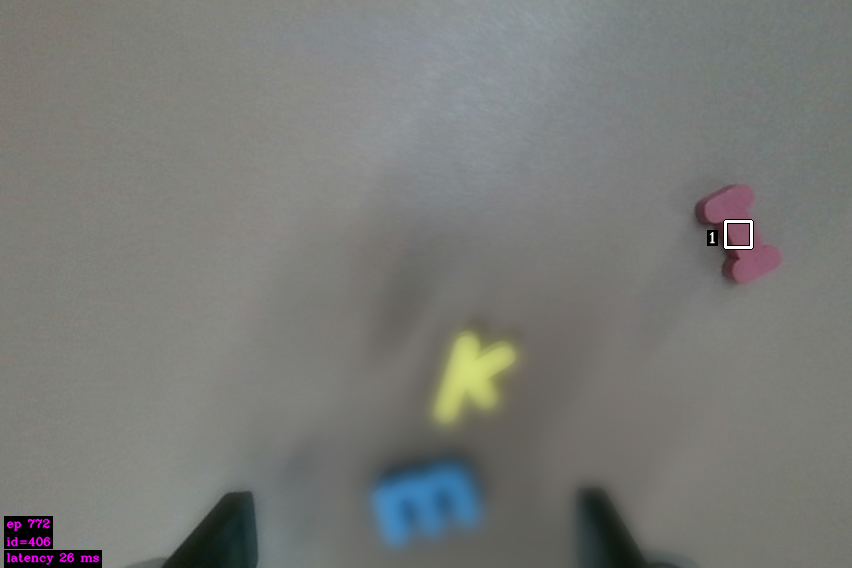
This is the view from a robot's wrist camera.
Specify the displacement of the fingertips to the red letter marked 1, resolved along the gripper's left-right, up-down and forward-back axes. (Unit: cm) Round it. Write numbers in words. eleven centimetres to the right, eight centimetres up, three centimetres forward
